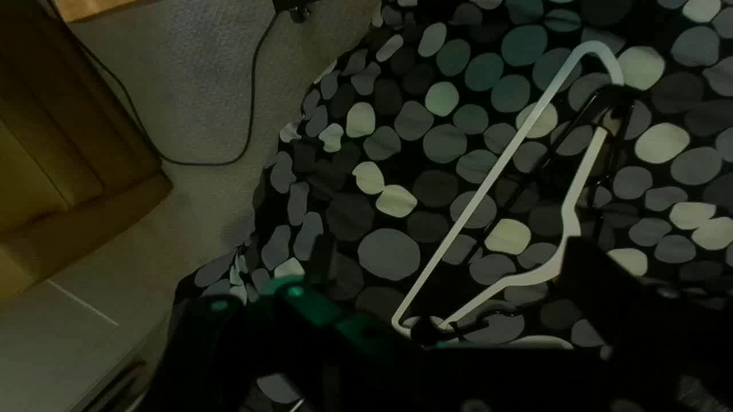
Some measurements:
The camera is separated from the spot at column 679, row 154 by 0.4 metres.
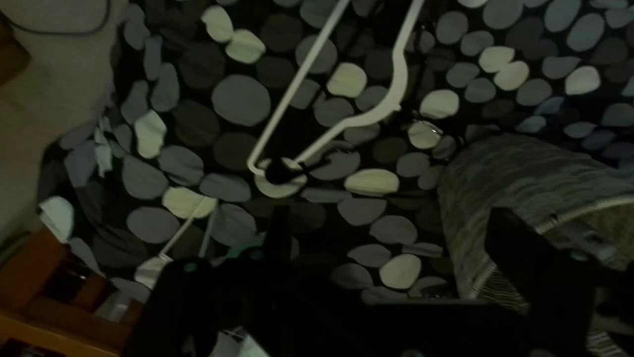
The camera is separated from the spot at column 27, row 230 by 1.9 metres.
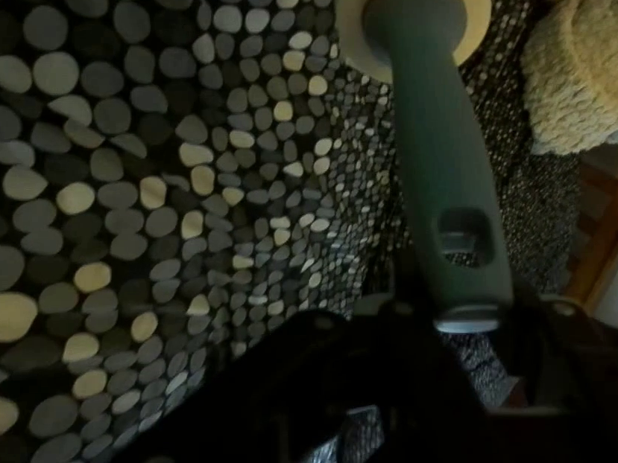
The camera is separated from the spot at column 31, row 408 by 0.5 metres.
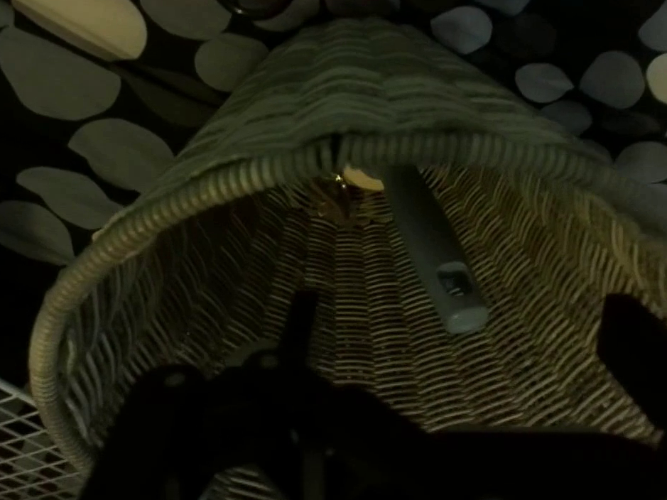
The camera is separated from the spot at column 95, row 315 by 0.2 metres.
